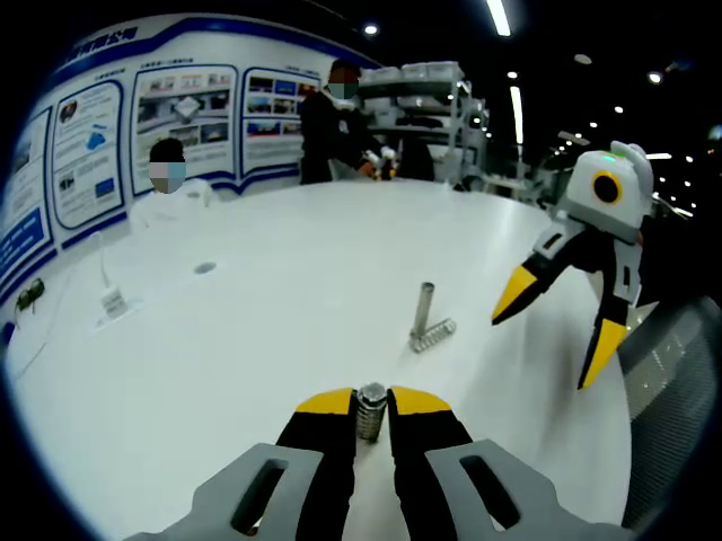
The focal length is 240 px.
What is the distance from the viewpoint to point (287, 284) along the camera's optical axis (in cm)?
29.5

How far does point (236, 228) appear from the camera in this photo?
1.636 ft

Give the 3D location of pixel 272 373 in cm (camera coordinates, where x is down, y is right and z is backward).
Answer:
(8.0, -7.7, -17.5)

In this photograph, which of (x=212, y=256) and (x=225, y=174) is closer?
(x=212, y=256)

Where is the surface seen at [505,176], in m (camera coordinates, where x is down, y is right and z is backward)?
(-2.285, 3.172, -4.453)

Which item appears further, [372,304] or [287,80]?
[287,80]

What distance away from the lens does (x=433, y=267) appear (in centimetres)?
35.6

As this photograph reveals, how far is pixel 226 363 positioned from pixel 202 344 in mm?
42

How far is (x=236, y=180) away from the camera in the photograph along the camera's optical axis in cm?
178.4

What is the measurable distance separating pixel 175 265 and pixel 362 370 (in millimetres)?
379

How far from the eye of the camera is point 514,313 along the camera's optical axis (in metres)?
0.151

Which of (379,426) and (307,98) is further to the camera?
(307,98)

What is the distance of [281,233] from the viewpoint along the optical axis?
1.528ft

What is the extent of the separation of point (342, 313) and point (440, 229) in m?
0.383

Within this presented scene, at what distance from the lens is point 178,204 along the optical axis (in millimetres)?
824

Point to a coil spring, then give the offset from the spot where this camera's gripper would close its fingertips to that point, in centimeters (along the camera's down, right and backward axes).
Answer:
(370, 410), offset (0.8, -0.2, 1.0)

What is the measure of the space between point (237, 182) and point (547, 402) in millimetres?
2321

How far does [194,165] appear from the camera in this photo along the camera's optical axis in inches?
54.95
